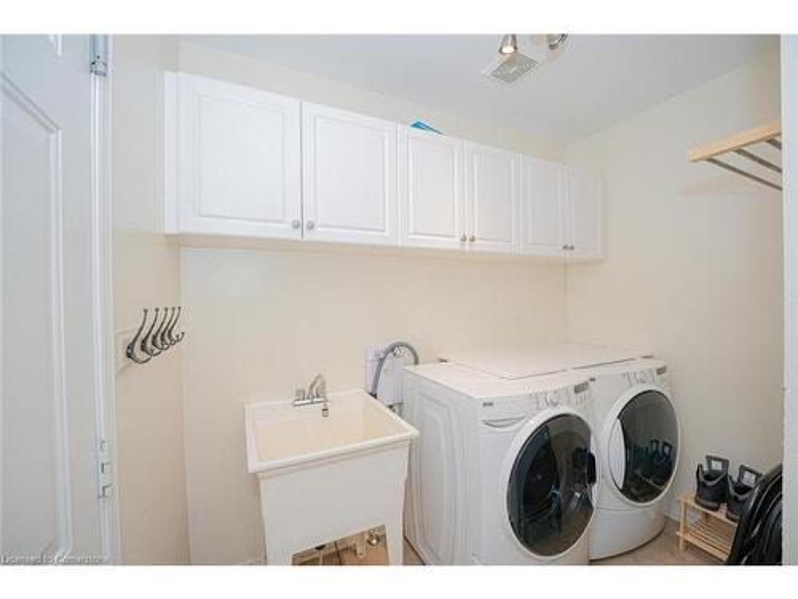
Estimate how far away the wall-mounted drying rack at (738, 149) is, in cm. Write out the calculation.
Opposite edges: (689, 151), (781, 151)
Actual size parallel to the image plane ≈ 30.8 cm
Apparent size = 781 - 689 = 92 px
Focal length ≈ 300 px
Depth = focal length * actual size / apparent size = 300 * 30.8 / 92 = 100.4 cm
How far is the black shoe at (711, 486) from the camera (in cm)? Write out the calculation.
Opposite edges: (713, 455), (711, 510)
Actual size parallel to the image plane ≈ 27.9 cm
Apparent size = sqrt((713 - 711)^2 + (510 - 455)^2) = 55 px
Depth = focal length * actual size / apparent size = 300 * 27.9 / 55 = 152.2 cm
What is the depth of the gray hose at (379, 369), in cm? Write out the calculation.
Opposite edges: (368, 391), (417, 352)
Actual size parallel to the image plane ≈ 36.6 cm
Apparent size = sqrt((417 - 368)^2 + (391 - 352)^2) = 63 px
Depth = focal length * actual size / apparent size = 300 * 36.6 / 63 = 174.3 cm
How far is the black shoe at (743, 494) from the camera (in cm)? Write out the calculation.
Opposite edges: (753, 468), (727, 517)
Actual size parallel to the image plane ≈ 26.9 cm
Apparent size = sqrt((753 - 727)^2 + (517 - 468)^2) = 55 px
Depth = focal length * actual size / apparent size = 300 * 26.9 / 55 = 146.7 cm
